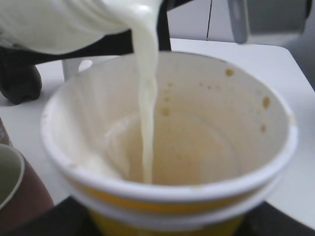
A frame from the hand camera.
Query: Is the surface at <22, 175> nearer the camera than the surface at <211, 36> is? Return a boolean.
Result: True
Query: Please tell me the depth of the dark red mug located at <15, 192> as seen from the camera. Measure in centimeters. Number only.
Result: 14.9
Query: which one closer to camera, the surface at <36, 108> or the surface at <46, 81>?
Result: surface at <36, 108>
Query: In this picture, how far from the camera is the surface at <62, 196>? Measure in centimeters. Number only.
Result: 24.2
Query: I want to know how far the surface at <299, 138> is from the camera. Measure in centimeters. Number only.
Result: 32.8
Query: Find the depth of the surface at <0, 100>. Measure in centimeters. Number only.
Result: 38.0
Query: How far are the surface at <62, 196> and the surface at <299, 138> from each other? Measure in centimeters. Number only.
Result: 30.1
